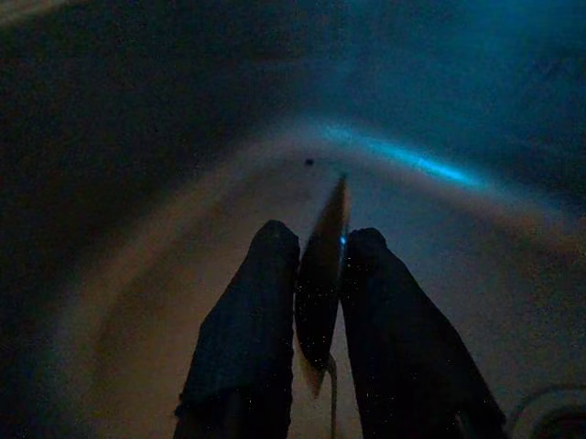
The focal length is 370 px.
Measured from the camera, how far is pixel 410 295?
0.233ft

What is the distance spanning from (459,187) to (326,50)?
5.97 inches

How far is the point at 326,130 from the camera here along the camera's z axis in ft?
1.07

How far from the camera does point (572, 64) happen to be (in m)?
0.21

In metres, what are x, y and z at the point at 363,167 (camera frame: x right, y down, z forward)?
(0.061, -0.040, 0.316)

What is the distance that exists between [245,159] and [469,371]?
27.9 centimetres

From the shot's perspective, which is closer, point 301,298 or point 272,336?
point 272,336

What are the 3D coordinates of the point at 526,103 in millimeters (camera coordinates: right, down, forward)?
(154, -73, 238)

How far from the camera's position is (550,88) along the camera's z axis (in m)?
0.23

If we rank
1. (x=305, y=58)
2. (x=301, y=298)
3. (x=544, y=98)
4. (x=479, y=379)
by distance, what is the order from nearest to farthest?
1. (x=479, y=379)
2. (x=301, y=298)
3. (x=544, y=98)
4. (x=305, y=58)

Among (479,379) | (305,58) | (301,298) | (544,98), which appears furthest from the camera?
(305,58)

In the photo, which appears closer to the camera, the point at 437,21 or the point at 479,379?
the point at 479,379

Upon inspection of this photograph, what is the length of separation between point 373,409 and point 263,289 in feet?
0.10

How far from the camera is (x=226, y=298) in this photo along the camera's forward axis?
7.0 centimetres

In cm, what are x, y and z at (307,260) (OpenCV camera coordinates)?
(0.3, 1.1, 8.7)

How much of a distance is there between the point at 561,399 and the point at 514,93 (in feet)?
0.61

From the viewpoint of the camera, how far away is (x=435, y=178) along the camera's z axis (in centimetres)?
30.1

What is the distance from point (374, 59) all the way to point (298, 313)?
0.24 m

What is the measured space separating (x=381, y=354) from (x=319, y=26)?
10.56 inches

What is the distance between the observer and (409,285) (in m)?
0.07

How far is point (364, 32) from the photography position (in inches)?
10.58

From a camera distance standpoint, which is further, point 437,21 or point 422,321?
point 437,21

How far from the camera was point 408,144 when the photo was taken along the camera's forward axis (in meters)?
0.31
